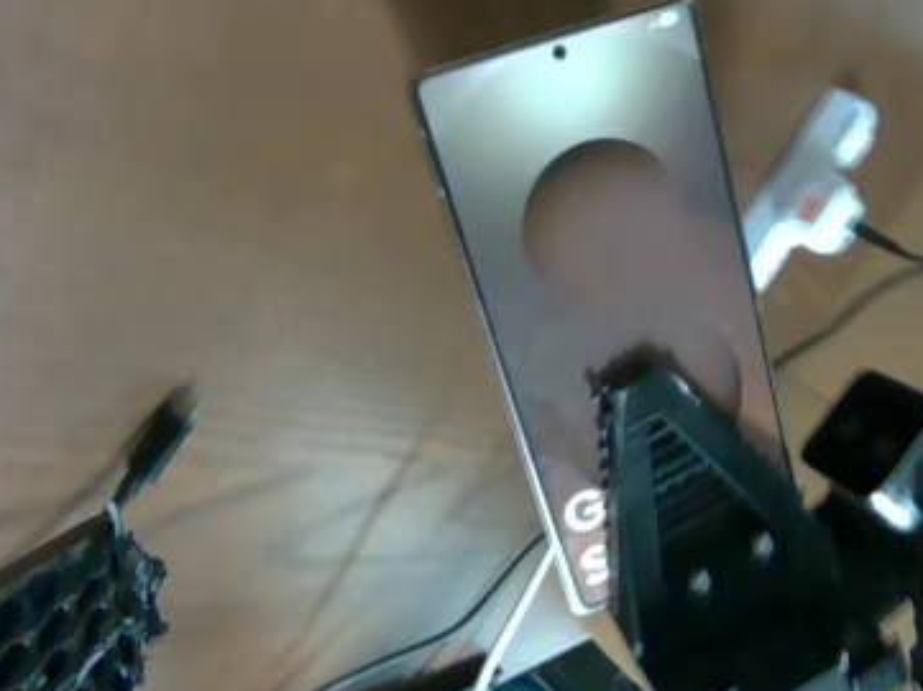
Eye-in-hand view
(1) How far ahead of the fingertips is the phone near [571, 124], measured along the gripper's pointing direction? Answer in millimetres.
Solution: 129 millimetres
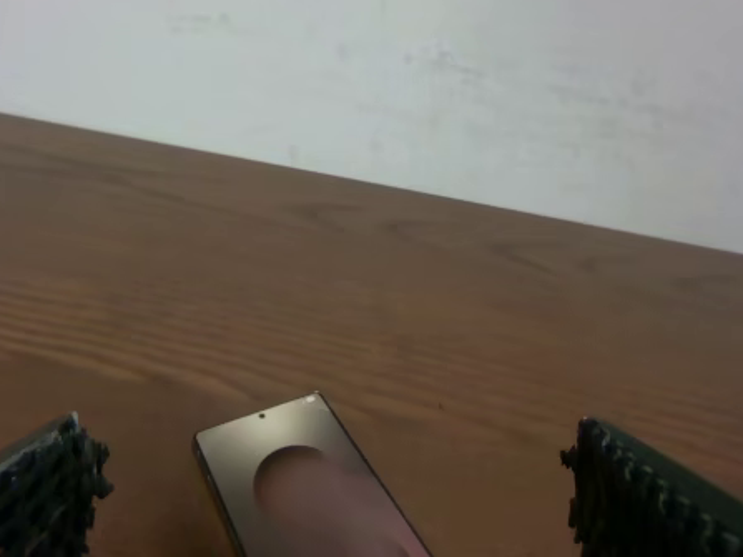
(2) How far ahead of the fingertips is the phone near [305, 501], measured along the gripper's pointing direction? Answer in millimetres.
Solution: 111 millimetres
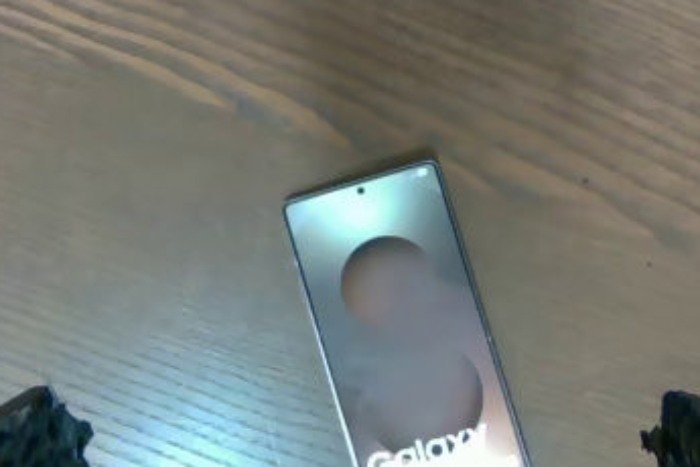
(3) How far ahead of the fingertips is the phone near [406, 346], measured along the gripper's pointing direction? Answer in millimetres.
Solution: 177 millimetres
